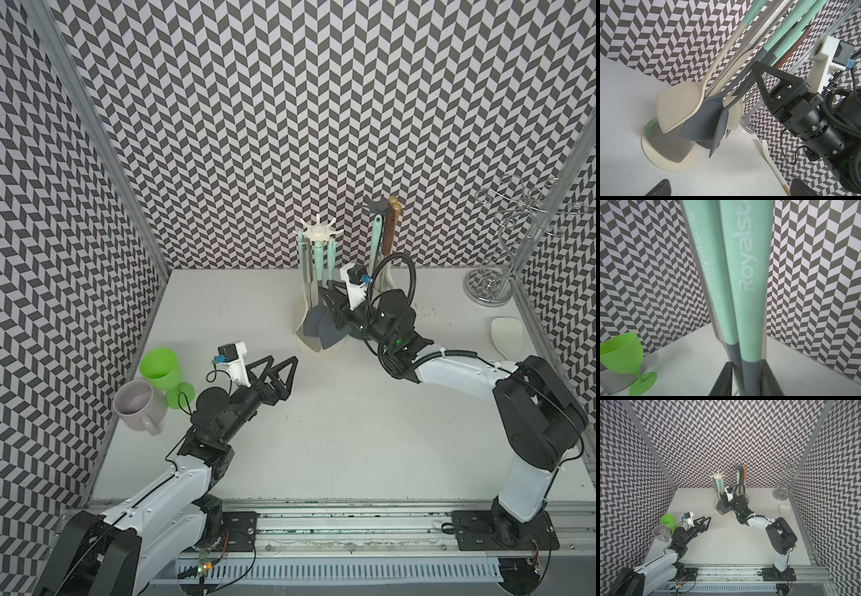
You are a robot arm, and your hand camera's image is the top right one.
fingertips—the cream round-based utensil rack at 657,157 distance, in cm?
23.5 cm.
